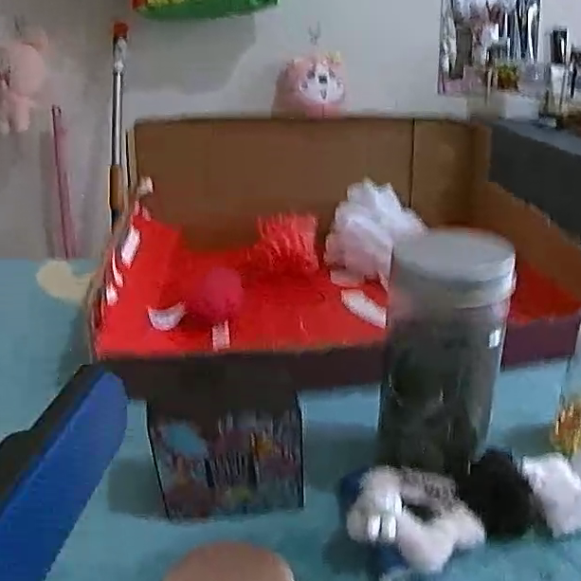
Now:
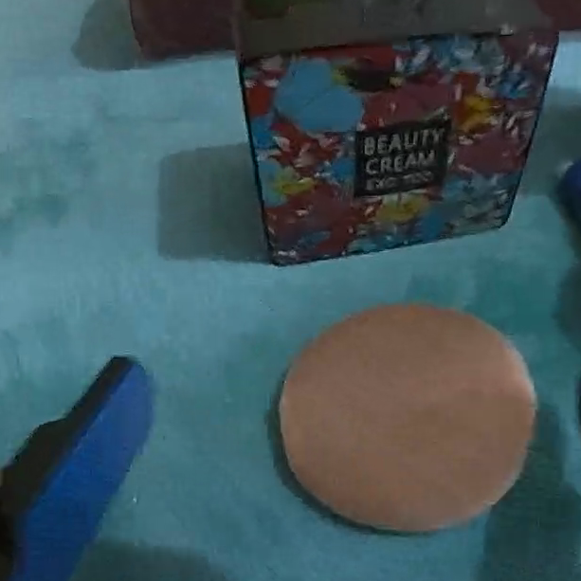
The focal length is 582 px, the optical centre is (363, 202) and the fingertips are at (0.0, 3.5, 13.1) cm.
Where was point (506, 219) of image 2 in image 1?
[301, 503]
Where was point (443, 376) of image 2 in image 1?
[248, 576]
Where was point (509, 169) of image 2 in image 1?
[294, 476]
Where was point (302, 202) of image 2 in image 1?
[182, 489]
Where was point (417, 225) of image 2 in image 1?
[247, 504]
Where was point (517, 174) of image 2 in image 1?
[300, 479]
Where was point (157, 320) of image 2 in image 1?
[104, 542]
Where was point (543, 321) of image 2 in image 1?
[314, 554]
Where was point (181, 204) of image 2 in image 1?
[121, 485]
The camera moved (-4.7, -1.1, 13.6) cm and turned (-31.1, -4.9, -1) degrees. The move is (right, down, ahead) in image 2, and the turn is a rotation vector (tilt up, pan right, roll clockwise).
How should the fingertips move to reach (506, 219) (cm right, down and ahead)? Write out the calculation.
In image 1: (301, 503)
Lens distortion: too large to triangulate
Depth by eye ≈ 16.1 cm
Right of the camera = (x − centre x) × depth / focal length = (506 − 363) × 16.1 / 582 = 4.0 cm
Down from the camera = (y − centre y) × depth / focal length = (219 − 202) × 16.1 / 582 = 0.5 cm
Offset = (right, down, depth) − fingertips = (4.0, 0.5, 16.1) − (0.0, 3.5, 13.1) = (4.0, -3.0, 3.0) cm
Between the fingers? no
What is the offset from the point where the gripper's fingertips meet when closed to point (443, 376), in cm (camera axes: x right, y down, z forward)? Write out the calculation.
In image 1: (248, 576)
Lens distortion: too large to triangulate
Depth by eye ≈ 12.1 cm
Right of the camera = (x − centre x) × depth / focal length = (443 − 363) × 12.1 / 582 = 1.7 cm
Down from the camera = (y − centre y) × depth / focal length = (376 − 202) × 12.1 / 582 = 3.6 cm
Offset = (right, down, depth) − fingertips = (1.7, 3.6, 12.1) − (0.0, 3.5, 13.1) = (1.7, 0.1, -1.0) cm
Between the fingers? yes
